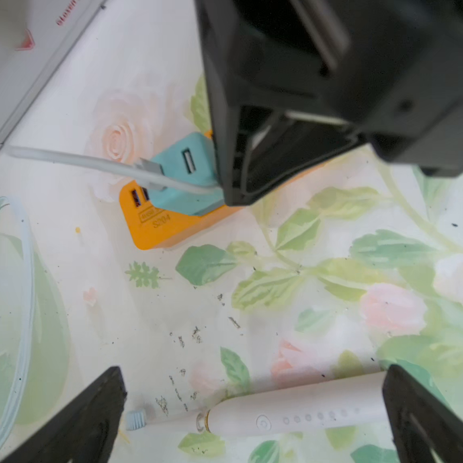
Input: Work out how much the end effector should move sideways and vertically to point at the toothbrush at column 296, row 416. Give it in centimetres. Round it. Answer in JSON. Use signs: + is right and up.
Output: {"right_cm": 3, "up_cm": -10}
Input: What's the remaining forward stroke to the toothbrush at column 296, row 416? Give it in centimetres. Round it. Answer in JSON.
Output: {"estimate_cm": 5}
